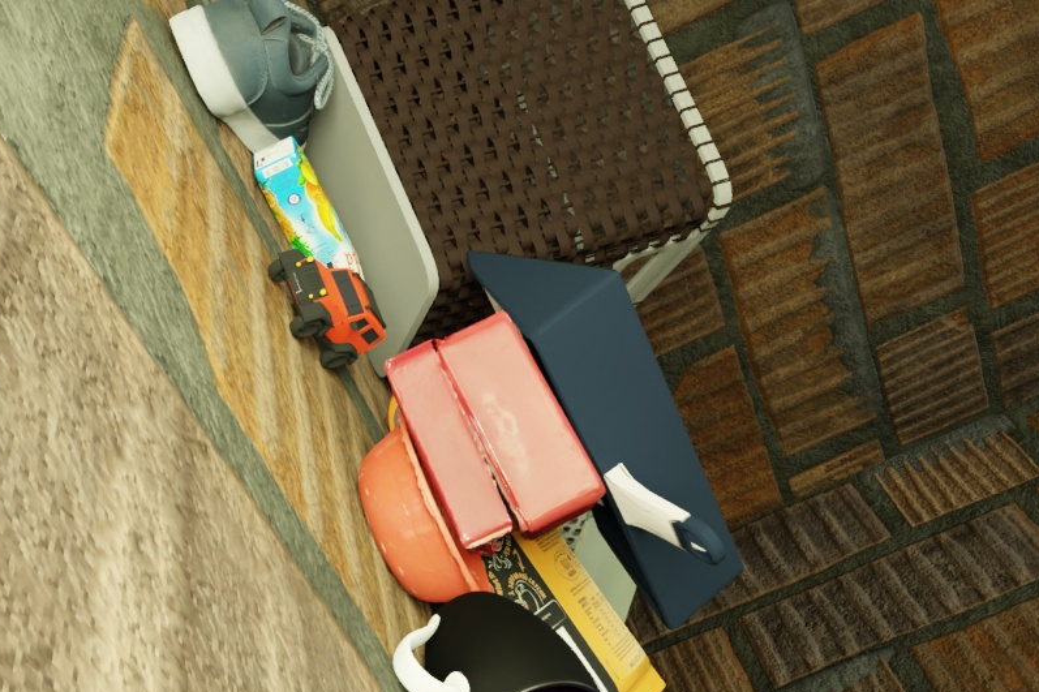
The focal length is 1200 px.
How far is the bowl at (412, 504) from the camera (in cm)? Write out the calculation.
Opposite edges: (394, 427), (488, 592)
Physical span ≈ 11.5 cm
Apparent span = √((488 − 394)² + (592 − 427)²) = 190 px
Depth = focal length × physical span ÷ apparent span = 1200 × 11.5 ÷ 190 = 72.6 cm
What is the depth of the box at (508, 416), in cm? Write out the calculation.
Opposite edges: (446, 337), (539, 534)
Physical span ≈ 13.4 cm
Apparent span = √((539 − 446)² + (534 − 337)²) = 218 px
Depth = focal length × physical span ÷ apparent span = 1200 × 13.4 ÷ 218 = 73.8 cm
